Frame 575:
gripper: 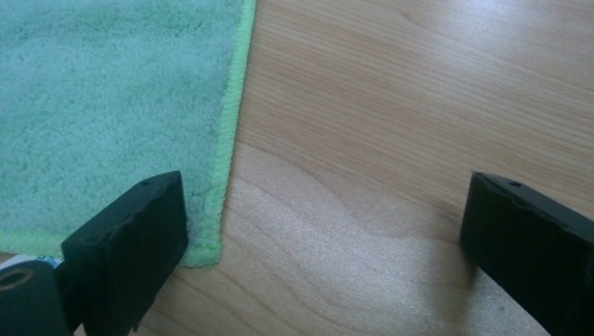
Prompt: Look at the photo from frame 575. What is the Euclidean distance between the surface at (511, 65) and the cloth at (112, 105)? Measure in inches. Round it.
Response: 7 inches

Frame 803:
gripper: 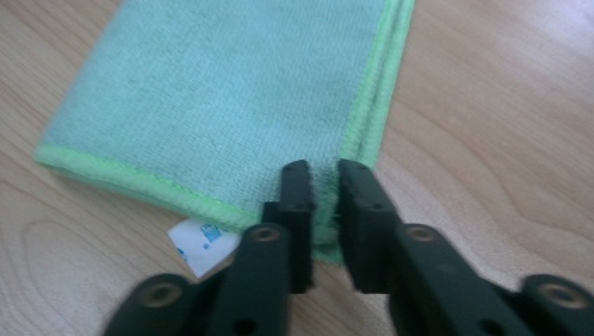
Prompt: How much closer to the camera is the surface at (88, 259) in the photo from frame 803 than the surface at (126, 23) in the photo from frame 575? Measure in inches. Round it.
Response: 1 inch

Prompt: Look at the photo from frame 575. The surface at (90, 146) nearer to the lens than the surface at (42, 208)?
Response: no

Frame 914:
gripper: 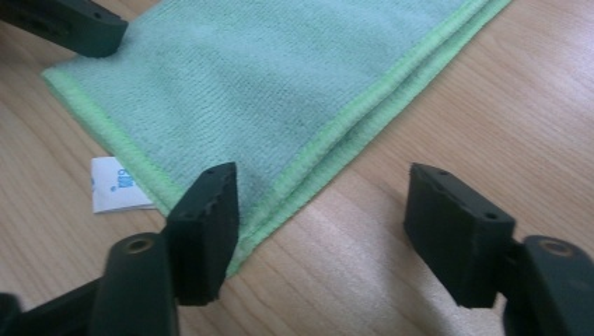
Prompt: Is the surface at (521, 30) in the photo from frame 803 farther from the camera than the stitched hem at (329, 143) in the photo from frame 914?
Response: yes

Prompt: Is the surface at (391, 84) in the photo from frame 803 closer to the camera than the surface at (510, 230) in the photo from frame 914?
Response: no

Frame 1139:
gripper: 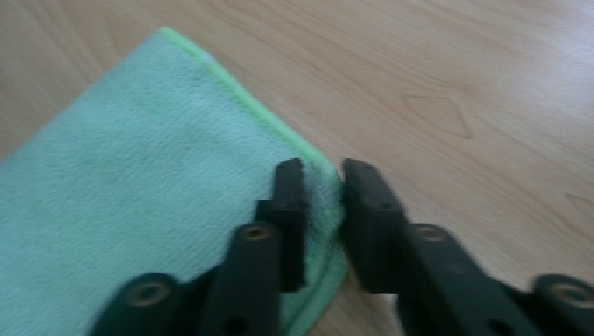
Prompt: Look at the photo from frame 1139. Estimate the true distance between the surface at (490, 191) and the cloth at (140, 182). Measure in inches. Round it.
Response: 5 inches

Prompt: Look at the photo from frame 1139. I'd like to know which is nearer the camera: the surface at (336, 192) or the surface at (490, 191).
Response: the surface at (336, 192)

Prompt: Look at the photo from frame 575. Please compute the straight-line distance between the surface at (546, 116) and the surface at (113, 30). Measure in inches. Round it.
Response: 7 inches

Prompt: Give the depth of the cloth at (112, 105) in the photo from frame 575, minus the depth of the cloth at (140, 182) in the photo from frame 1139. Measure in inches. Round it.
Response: 1 inch

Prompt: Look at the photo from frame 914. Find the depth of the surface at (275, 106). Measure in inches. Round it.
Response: 5 inches

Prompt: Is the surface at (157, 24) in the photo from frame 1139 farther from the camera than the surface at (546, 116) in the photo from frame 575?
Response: yes

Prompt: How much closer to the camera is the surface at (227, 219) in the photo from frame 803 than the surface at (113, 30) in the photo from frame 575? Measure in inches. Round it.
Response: 2 inches

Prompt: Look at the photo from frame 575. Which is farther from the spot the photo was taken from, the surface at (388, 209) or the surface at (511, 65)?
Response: the surface at (511, 65)

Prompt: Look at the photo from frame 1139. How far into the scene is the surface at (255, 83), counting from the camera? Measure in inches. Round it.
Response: 5 inches

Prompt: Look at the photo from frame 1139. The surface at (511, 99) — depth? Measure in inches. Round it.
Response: 5 inches

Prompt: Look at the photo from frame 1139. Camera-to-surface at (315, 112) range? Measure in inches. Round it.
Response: 5 inches

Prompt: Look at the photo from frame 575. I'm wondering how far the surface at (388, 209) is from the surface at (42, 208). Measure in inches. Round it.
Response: 4 inches

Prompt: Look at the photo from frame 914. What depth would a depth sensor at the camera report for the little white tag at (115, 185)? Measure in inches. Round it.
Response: 5 inches

